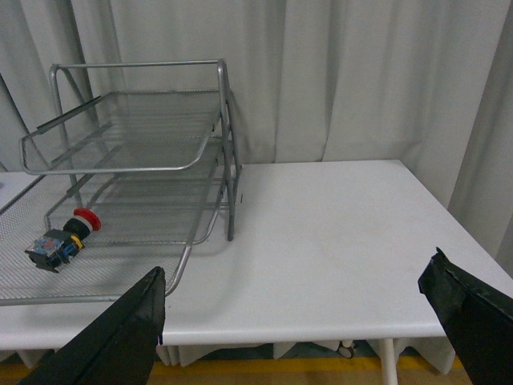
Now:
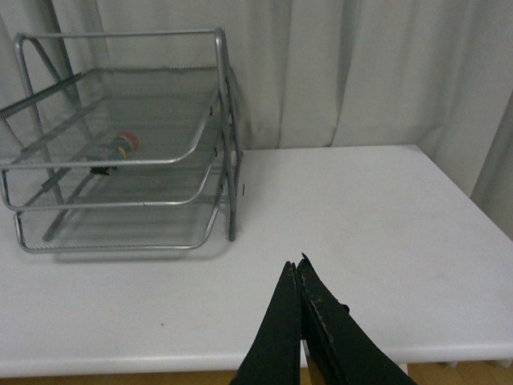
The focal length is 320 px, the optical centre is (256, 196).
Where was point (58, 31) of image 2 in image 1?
[83, 61]
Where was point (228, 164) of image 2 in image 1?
[228, 175]
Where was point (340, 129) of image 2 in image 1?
[329, 145]
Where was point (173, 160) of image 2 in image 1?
[180, 167]
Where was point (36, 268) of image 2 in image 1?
hidden
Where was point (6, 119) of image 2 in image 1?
[41, 134]
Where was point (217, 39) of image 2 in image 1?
[219, 69]
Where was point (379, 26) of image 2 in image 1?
[360, 56]
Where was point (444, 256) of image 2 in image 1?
[415, 253]
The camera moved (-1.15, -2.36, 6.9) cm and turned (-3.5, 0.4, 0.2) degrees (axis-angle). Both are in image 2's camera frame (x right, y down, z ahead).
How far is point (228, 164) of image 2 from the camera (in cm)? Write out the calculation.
Same point in image 1: (228, 175)
Lens distortion: small
With the camera's turn undone = (228, 175) rotated by (3.5, -0.4, -0.2) degrees = (225, 155)
Disparity in y = 155 - 164 = -9 px, too small to triangulate
Estimated depth ≈ 48.2 cm
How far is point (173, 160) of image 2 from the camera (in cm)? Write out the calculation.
Same point in image 1: (180, 167)
Lens distortion: small
With the camera's turn undone = (180, 167) rotated by (3.5, -0.4, -0.2) degrees = (177, 147)
Disparity in y = 147 - 160 = -13 px
Pixels from centre = 147 - 196 = -49 px
Depth = (focal length * move down - pixels from centre * move ahead) / disparity = (320 * (-2.36) - (-49) * 6.9) / (-13) = (-755.2 - (-338.1)) / (-13) = -417.1 / (-13) = 32.1 cm
